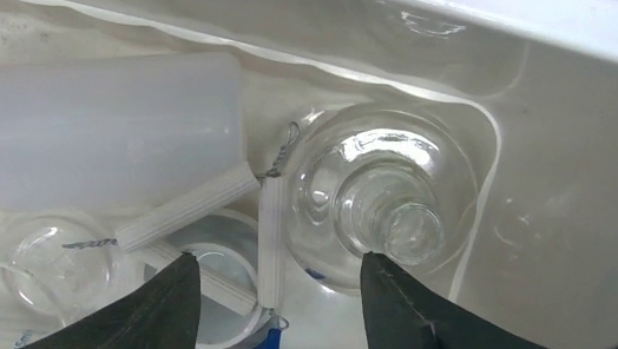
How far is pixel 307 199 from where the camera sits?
0.661ft

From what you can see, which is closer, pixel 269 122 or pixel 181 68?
pixel 181 68

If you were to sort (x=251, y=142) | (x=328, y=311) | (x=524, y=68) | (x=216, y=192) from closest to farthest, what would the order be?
(x=524, y=68)
(x=216, y=192)
(x=251, y=142)
(x=328, y=311)

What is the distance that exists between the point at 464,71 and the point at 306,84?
0.214 ft

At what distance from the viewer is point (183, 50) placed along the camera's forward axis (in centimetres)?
20.0

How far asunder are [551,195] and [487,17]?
0.096 meters

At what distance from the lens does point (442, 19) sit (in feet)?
0.334

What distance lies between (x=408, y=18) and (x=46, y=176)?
0.144 m

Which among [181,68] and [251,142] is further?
[251,142]

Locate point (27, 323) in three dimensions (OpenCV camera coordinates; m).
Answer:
(-0.140, 0.074, 0.244)

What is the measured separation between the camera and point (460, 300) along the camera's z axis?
213 mm

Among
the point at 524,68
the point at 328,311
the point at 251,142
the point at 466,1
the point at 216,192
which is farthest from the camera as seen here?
the point at 328,311

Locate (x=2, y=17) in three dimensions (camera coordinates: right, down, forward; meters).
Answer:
(-0.131, -0.067, 0.215)

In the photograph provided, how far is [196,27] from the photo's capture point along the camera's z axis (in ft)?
0.613

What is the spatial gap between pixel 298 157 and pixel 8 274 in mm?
157

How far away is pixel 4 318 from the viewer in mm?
242

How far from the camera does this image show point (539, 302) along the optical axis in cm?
16.8

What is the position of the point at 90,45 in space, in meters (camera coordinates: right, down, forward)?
(-0.095, -0.056, 0.220)

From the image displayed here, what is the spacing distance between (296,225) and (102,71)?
9.2 centimetres

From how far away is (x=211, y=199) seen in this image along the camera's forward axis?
0.586ft

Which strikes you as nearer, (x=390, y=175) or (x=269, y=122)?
(x=390, y=175)

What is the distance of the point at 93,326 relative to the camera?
0.087m

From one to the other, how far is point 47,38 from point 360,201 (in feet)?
0.499
